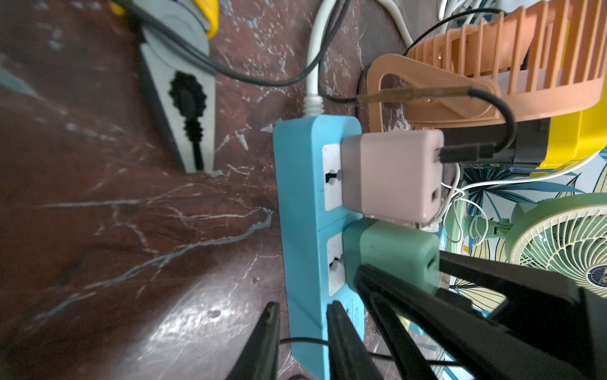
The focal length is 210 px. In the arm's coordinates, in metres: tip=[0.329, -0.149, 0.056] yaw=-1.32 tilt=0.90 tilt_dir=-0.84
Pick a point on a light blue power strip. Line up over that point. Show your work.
Light blue power strip: pixel (301, 204)
Where the gripper would land: (251, 279)
Offset right in the image ≈ 0.019 m
Offset up in the image ≈ 0.039 m
Image right, in the arm's axes = (cos(yaw), sin(yaw)) = (cos(-1.32), sin(-1.32)) = (0.248, -0.969)
Image up, in the arm's axes = (-sin(yaw), cos(yaw)) = (0.969, 0.248)
Move = offset right × image right + offset up × image up = 0.019 × (0.248, -0.969) + 0.039 × (0.969, 0.248) = (0.043, -0.009) m
Target = tip + move = (0.329, -0.149) + (0.043, -0.009) = (0.372, -0.158) m
Distance to move = √(0.043² + (-0.009)²) = 0.044 m
Lined up to begin with (within 0.02 m)? 0.044 ≥ 0.02, so no
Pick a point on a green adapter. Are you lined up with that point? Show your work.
Green adapter: pixel (394, 250)
Where the gripper would land: (251, 279)
Offset right in the image ≈ 0.041 m
Offset up in the image ≈ 0.020 m
Image right, in the arm's axes = (cos(yaw), sin(yaw)) = (cos(-1.32), sin(-1.32)) = (0.248, -0.969)
Image up, in the arm's axes = (-sin(yaw), cos(yaw)) = (0.969, 0.248)
Move = offset right × image right + offset up × image up = 0.041 × (0.248, -0.969) + 0.020 × (0.969, 0.248) = (0.030, -0.035) m
Target = tip + move = (0.329, -0.149) + (0.030, -0.035) = (0.359, -0.184) m
Distance to move = √(0.030² + (-0.035)²) = 0.046 m
Lined up (within 0.02 m)? 0.046 ≥ 0.02, so no
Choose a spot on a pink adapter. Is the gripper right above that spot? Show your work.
Pink adapter: pixel (391, 174)
Where the gripper would land: (251, 279)
Offset right in the image ≈ 0.040 m
Offset up in the image ≈ 0.056 m
Image right, in the arm's axes = (cos(yaw), sin(yaw)) = (cos(-1.32), sin(-1.32)) = (0.248, -0.969)
Image up, in the arm's axes = (-sin(yaw), cos(yaw)) = (0.969, 0.248)
Move = offset right × image right + offset up × image up = 0.040 × (0.248, -0.969) + 0.056 × (0.969, 0.248) = (0.064, -0.025) m
Target = tip + move = (0.329, -0.149) + (0.064, -0.025) = (0.393, -0.174) m
Distance to move = √(0.064² + (-0.025)²) = 0.069 m
Lined up (within 0.02 m)? 0.069 ≥ 0.02, so no
